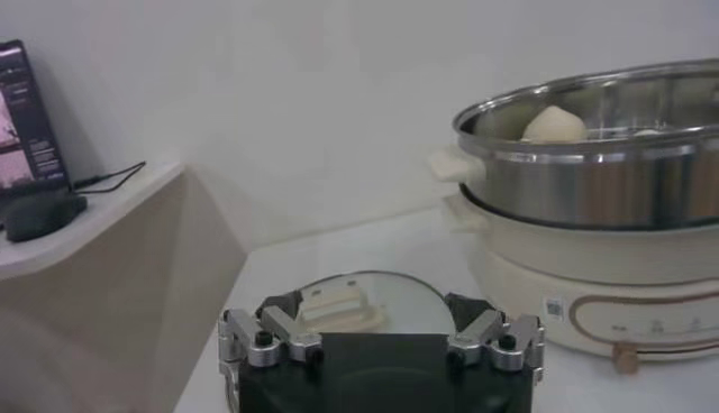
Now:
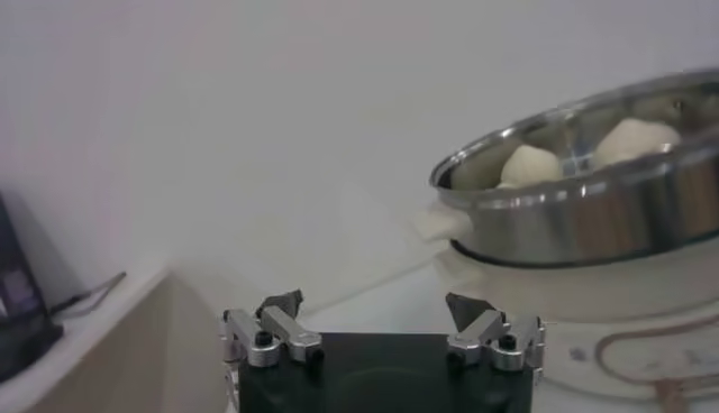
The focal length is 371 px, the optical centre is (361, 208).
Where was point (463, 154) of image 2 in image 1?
[491, 104]
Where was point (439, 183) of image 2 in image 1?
[462, 127]
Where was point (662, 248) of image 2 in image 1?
[660, 225]
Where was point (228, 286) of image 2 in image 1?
[239, 194]
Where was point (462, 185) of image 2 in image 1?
[484, 133]
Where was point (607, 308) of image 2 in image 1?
[592, 271]
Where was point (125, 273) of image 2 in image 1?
[144, 162]
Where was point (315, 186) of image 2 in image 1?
[337, 111]
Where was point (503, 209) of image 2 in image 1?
[519, 162]
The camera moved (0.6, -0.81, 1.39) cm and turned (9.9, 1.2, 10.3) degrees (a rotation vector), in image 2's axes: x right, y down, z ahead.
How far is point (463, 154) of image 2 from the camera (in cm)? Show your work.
Same point in image 1: (491, 104)
Lens distortion: small
Without the rotation = (491, 104) rotated by (-9.9, -1.2, -10.3) degrees = (464, 151)
Shift in y = 151 - 154 = -3 px, too small to triangulate
Estimated depth ≈ 47.7 cm
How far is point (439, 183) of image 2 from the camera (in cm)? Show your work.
Same point in image 1: (462, 127)
Lens distortion: small
Without the rotation = (462, 127) rotated by (-9.9, -1.2, -10.3) degrees = (441, 177)
Shift in y = 177 - 183 = -6 px, too small to triangulate
Estimated depth ≈ 41.7 cm
